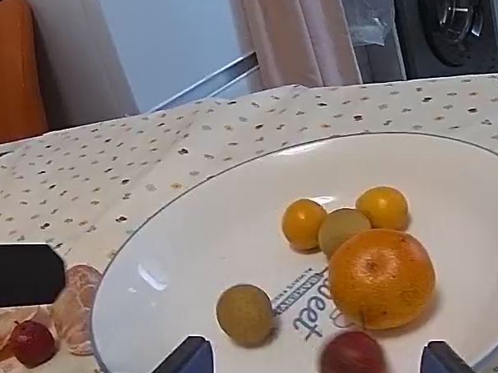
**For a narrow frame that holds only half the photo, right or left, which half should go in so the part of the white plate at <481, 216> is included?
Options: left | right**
right

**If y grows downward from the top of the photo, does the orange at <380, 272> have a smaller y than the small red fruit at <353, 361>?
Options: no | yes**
yes

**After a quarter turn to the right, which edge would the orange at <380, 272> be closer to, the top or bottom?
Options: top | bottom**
bottom

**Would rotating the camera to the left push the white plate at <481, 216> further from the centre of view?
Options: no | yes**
yes

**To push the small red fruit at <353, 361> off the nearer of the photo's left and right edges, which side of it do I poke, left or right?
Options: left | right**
left

